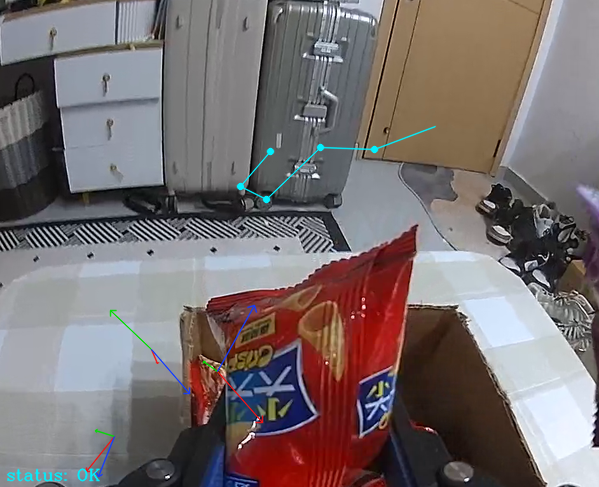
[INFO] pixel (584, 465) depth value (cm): 34
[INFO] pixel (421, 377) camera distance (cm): 38
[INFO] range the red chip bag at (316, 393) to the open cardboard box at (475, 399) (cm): 27
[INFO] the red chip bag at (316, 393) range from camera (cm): 10
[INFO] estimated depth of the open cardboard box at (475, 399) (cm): 30
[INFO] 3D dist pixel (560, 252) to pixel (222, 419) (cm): 209
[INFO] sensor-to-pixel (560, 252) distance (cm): 170
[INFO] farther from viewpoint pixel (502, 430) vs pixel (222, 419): pixel (502, 430)
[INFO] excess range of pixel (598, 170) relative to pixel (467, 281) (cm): 126
